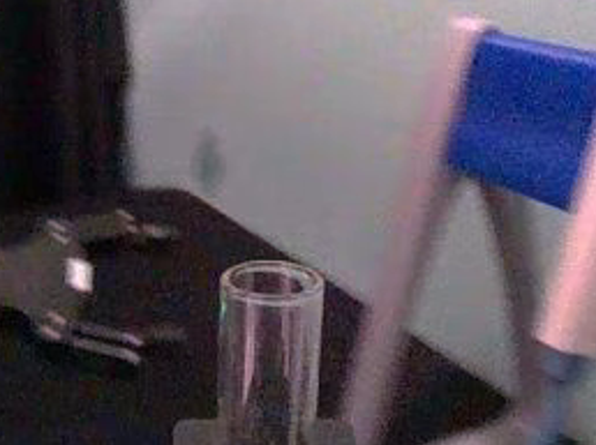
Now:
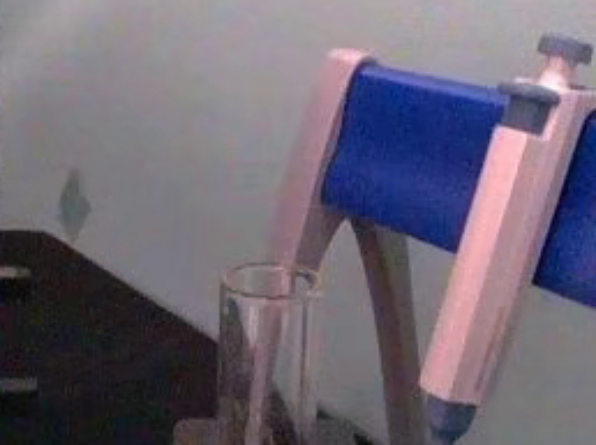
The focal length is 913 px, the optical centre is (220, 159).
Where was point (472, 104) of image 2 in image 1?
[591, 70]
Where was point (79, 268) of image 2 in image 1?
[216, 224]
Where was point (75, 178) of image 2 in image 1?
[209, 137]
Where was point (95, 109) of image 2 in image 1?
[228, 72]
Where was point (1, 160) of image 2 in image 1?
[139, 121]
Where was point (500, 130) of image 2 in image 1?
out of view
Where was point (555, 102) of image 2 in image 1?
out of view
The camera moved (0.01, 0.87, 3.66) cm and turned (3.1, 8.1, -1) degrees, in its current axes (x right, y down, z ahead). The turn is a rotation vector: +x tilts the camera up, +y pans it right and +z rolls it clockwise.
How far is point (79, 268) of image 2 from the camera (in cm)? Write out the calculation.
Match in image 1: (216, 224)
Lens distortion: small
With the camera's turn undone = (216, 224) rotated by (-3.1, -8.1, 1) degrees = (84, 274)
Parallax in y = 274 - 268 = 6 px, too small to triangulate
Depth by eye ≈ 87.7 cm
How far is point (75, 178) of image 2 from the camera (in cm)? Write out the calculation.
Match in image 1: (209, 137)
Lens distortion: small
With the camera's turn undone = (209, 137) rotated by (-3.1, -8.1, 1) degrees = (79, 185)
Parallax in y = 185 - 178 = 7 px, too small to triangulate
Depth by eye ≈ 91.1 cm
